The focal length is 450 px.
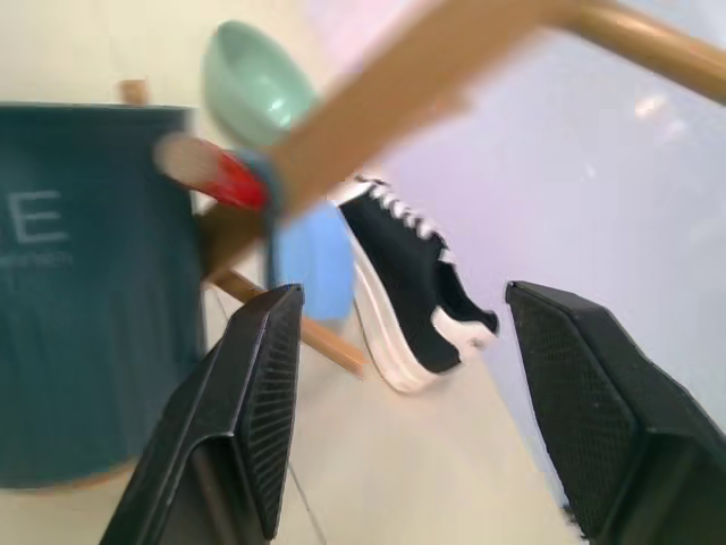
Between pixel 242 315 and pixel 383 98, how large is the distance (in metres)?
0.074

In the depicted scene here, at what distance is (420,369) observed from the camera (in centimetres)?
39.8

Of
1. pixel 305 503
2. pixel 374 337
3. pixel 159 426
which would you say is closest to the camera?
pixel 159 426

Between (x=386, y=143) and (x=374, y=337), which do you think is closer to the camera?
(x=386, y=143)

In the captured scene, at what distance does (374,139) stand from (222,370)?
0.277 feet

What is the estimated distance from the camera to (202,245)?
150 millimetres

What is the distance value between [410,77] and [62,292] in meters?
0.106

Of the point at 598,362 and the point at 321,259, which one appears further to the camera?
the point at 321,259

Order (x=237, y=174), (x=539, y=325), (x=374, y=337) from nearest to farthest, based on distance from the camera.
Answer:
(x=539, y=325), (x=237, y=174), (x=374, y=337)

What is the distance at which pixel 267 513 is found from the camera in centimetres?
6.9

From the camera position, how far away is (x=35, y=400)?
0.119 meters

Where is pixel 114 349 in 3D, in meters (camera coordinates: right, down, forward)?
(-0.068, 0.022, 0.125)

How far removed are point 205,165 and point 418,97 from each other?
5.8cm

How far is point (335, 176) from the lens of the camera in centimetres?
13.7

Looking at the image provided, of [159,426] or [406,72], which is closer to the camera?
[159,426]

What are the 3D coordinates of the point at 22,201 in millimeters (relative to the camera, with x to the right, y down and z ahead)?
(-80, -17, 105)

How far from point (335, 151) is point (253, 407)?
8.6 cm

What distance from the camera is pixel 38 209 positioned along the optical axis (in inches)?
4.20

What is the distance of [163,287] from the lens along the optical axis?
0.418 ft

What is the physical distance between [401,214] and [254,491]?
1.147 feet

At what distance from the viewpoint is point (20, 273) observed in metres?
0.109

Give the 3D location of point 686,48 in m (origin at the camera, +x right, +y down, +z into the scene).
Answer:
(0.073, -0.050, 0.098)

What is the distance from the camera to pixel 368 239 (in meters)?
0.399
